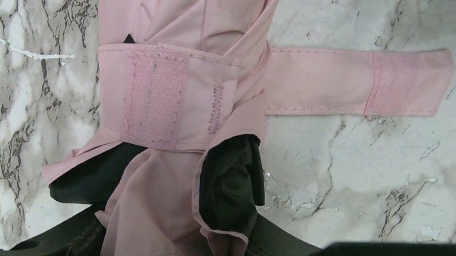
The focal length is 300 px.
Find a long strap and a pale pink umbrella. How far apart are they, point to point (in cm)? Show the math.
Long strap: at (359, 91), depth ≈ 13.6 cm
Pale pink umbrella: at (181, 100), depth ≈ 8.7 cm
Difference across the image ≈ 8.2 cm
Depth difference = 13.6 - 8.7 = 4.9 cm
Distance = sqrt(difference across the image^2 + depth difference^2) = sqrt(8.2^2 + 4.9^2) = 9.6 cm
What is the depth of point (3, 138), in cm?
15.5
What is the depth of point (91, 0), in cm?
13.3
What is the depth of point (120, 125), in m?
0.09
